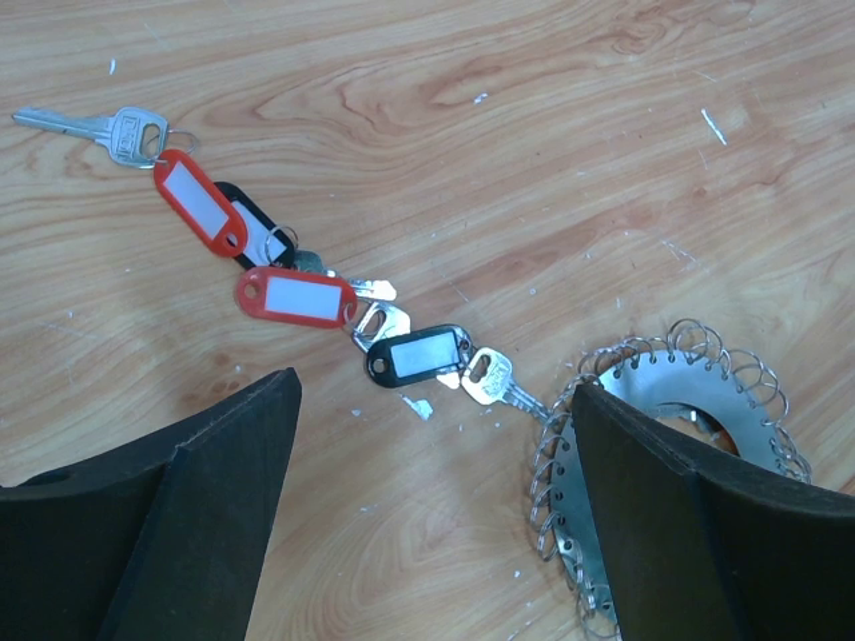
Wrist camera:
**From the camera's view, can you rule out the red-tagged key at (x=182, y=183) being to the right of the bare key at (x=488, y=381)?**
yes

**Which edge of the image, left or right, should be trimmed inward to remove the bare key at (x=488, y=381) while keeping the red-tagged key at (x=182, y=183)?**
right

